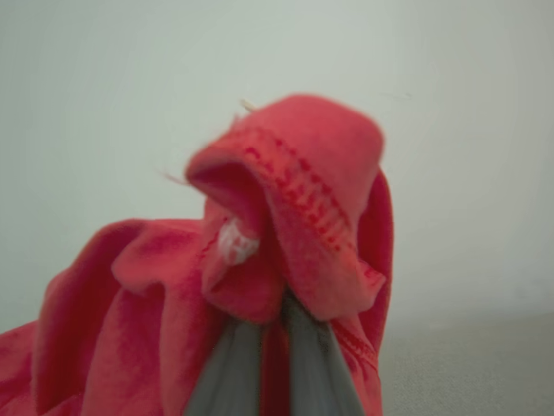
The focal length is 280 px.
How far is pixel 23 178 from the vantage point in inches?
24.39

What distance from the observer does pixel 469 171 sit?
713 millimetres

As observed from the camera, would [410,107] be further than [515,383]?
Yes

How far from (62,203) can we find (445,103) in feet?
3.03

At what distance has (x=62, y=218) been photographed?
25.16 inches

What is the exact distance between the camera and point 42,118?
611 mm

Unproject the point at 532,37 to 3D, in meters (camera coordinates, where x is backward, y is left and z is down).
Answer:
(-0.654, -0.606, -0.406)

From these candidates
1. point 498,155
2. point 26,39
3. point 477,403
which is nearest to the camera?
point 477,403

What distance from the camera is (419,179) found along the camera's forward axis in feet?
2.33

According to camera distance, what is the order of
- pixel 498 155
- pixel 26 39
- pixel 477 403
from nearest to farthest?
pixel 477 403 < pixel 26 39 < pixel 498 155

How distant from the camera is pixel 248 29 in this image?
0.63m

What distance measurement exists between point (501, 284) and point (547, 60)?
1.938 ft

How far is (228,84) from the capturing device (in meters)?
0.65

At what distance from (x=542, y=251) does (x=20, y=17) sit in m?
1.40

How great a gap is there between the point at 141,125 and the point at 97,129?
0.309 feet

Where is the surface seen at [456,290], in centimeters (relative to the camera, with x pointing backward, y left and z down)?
(-76.6, -51.0, 23.5)

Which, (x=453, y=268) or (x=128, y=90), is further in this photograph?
(x=453, y=268)

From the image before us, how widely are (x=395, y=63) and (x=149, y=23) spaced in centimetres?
54.5

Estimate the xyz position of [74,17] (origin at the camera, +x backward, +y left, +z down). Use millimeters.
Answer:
(-594, 419, -393)

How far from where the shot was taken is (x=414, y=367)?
41.1 cm

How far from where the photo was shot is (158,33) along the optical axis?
61.7 cm

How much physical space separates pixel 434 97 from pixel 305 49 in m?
0.32

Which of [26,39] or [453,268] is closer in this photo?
[26,39]
